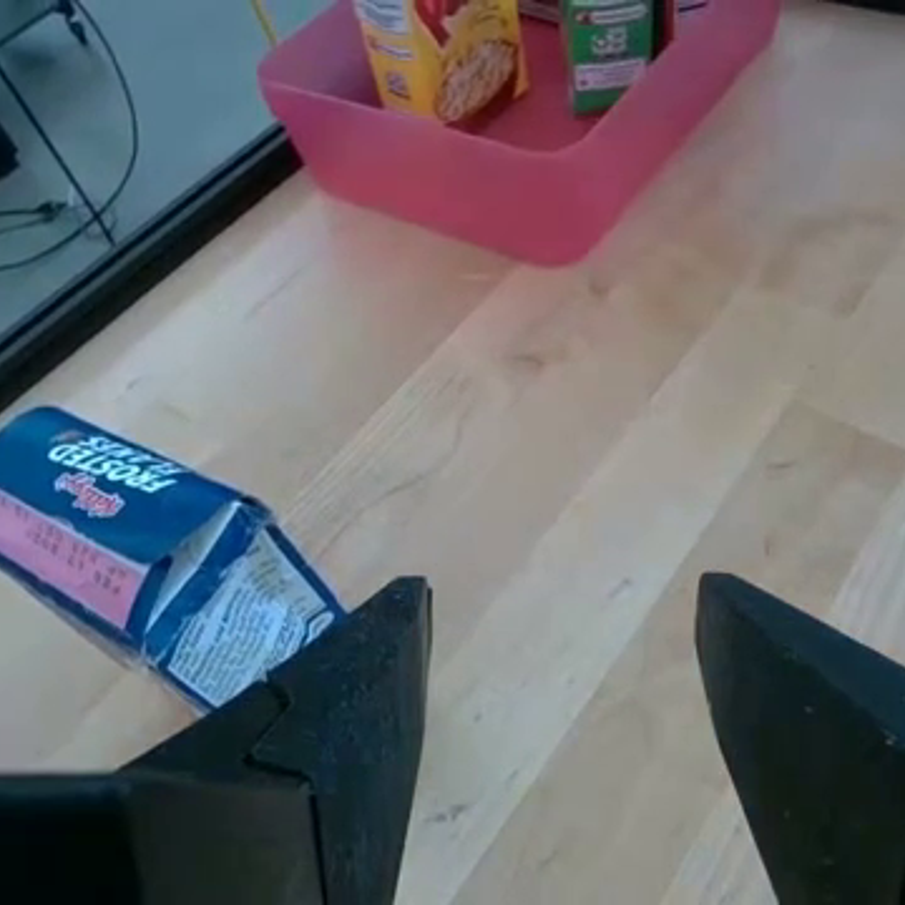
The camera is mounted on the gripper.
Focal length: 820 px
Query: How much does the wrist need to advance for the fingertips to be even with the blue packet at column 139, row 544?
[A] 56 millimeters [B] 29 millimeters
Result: [A]
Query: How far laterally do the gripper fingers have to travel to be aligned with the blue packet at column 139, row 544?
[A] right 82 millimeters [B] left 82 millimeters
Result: [B]
